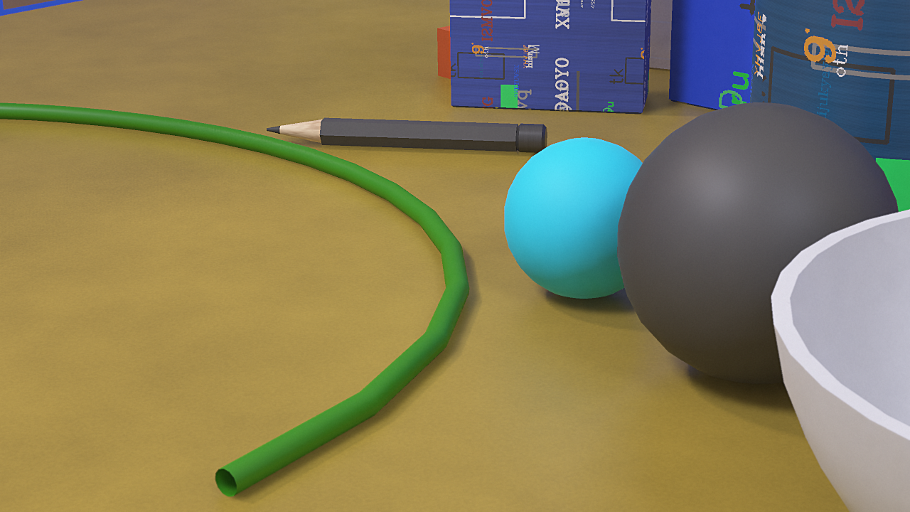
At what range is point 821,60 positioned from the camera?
15.21 inches

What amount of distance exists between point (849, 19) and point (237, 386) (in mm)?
175

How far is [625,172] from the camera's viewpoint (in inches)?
14.36

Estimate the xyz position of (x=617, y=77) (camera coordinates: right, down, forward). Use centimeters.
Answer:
(5.8, -6.3, 54.2)

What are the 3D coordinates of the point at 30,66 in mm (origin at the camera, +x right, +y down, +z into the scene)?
(-175, -78, 628)

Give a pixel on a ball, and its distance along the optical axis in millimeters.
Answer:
(570, 216), 360 millimeters

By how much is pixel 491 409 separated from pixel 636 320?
0.060 meters

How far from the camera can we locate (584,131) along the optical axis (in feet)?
1.726

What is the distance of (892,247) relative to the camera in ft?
0.946

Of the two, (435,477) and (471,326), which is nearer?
(435,477)

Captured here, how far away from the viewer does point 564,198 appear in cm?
36.1

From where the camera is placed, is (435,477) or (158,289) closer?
(435,477)

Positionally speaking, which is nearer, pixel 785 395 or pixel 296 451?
pixel 296 451

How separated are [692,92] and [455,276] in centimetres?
20.3

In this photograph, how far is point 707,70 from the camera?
547mm

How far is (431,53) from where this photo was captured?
640mm

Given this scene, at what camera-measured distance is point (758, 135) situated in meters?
0.310

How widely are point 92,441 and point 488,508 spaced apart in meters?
0.086
